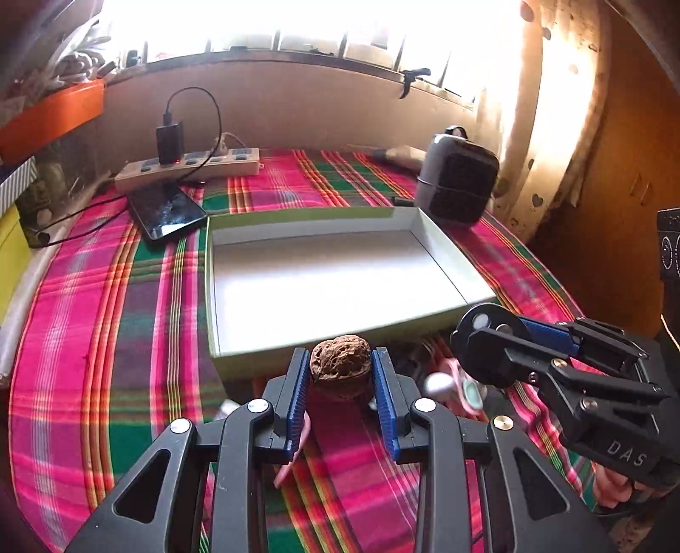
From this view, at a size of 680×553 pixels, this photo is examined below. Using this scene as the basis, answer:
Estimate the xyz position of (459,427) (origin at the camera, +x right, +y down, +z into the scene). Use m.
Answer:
(0.037, 0.042, 0.066)

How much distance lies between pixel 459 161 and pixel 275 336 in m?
0.303

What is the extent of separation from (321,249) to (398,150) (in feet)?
1.215

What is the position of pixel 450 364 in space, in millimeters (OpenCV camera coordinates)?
(82, 56, 176)

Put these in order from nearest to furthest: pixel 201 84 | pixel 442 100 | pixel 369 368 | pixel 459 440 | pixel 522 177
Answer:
pixel 459 440 → pixel 369 368 → pixel 201 84 → pixel 442 100 → pixel 522 177

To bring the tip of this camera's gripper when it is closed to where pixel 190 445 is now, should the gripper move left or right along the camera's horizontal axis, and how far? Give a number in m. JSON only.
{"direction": "left", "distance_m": 0.044}

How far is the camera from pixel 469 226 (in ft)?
1.187

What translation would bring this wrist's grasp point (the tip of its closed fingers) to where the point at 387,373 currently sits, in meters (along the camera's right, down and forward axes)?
(0.019, -0.002, -0.033)

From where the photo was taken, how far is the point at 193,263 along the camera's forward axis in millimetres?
220

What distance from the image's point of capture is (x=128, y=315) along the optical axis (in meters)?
0.167

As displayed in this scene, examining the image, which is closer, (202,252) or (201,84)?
(202,252)

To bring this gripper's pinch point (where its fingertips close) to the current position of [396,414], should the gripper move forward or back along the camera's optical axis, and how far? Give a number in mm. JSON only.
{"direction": "back", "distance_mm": 56}

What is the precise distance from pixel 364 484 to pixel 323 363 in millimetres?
90

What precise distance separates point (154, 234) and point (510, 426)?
316 mm

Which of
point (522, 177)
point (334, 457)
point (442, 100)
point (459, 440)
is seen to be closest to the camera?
point (459, 440)

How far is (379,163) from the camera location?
0.516 m

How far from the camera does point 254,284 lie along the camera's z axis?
0.708 feet

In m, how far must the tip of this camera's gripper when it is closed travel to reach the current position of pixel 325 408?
0.051

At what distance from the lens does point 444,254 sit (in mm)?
276

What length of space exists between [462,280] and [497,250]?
0.169m

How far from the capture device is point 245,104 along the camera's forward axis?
1.336 ft

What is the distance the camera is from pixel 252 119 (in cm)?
43.6

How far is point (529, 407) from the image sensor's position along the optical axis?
17.4cm

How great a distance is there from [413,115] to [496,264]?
0.448m

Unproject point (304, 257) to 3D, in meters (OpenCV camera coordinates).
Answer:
(-0.034, -0.030, 0.251)

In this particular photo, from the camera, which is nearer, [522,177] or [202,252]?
[202,252]
